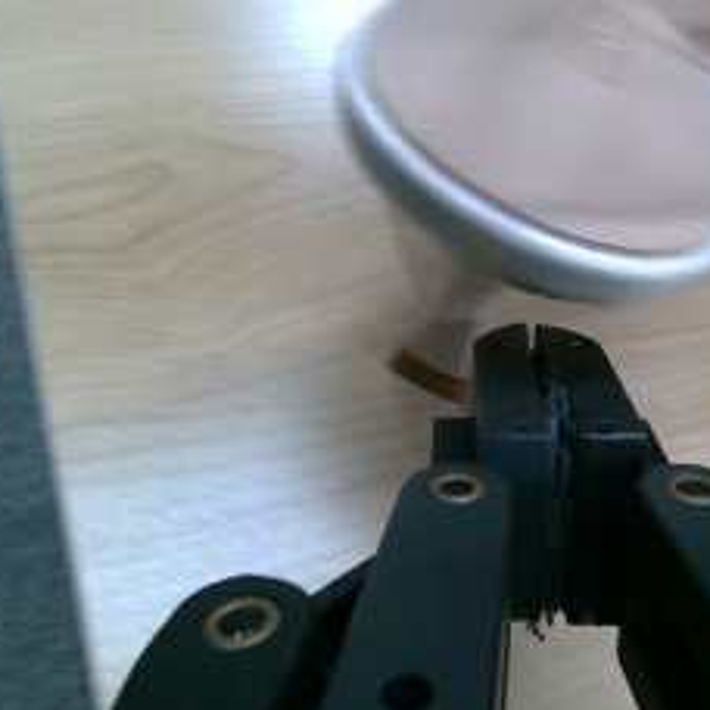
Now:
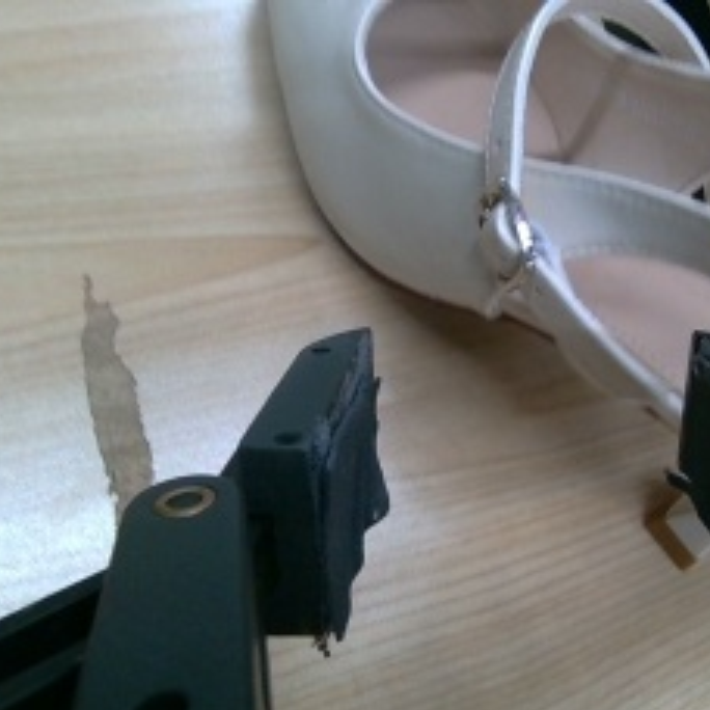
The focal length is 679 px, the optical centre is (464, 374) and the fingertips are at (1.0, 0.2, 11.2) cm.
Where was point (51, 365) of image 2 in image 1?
[362, 224]
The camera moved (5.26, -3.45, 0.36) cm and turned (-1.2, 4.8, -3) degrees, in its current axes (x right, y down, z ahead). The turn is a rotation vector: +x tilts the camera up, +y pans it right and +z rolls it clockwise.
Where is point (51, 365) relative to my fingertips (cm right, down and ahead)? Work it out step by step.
Same point in image 1: (362, 224)
Lens distortion: small
Without the rotation = (362, 224) rotated by (1.2, -4.8, 3) degrees = (311, 200)
Parallax in x = 311 - 51 = 260 px
Pixels from centre = 311 - 464 = -153 px
Depth = (focal length * move right - pixels from centre * move ahead) / parallax = (679 * 5.26 - (-153) * 0.36) / 260 = (3571.54 - (-55.08)) / 260 = 3626.62 / 260 = 13.9 cm
Right of the camera = (x - centre x) * depth / focal length = (51 - 464) * 13.9 / 679 = -8.5 cm
Down from the camera = (y - centre y) * depth / focal length = (365 - 374) * 13.9 / 679 = -0.2 cm
Offset = (right, down, depth) - fingertips = (-8.5, -0.2, 13.9) - (1.0, 0.2, 11.2) = (-9.5, -0.4, 2.7) cm
Between the fingers? no
